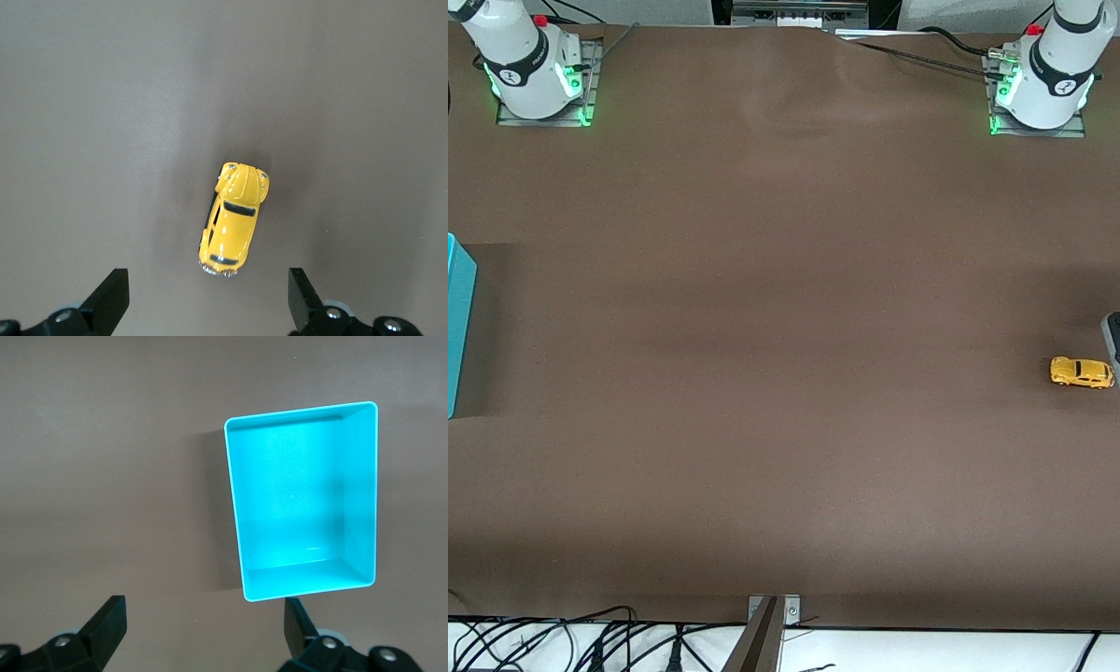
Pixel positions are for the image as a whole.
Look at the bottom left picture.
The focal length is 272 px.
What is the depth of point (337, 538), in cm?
56.8
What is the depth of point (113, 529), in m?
0.547
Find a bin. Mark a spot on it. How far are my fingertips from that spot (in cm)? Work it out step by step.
Where the fingertips would meet: pixel (208, 603), depth ≈ 16.4 cm
Bin: pixel (360, 490), depth ≈ 48.8 cm
Forward = object depth - fingertip depth = 48.8 - 16.4 = 32.4 cm
Right of the fingertips ≈ 25.5 cm
Down from the fingertips ≈ -8.7 cm
Straight-line distance = √(forward² + right² + down²) = √(32.4² + 25.5² + (-8.7)²) = 42.1 cm
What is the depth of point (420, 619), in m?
0.621
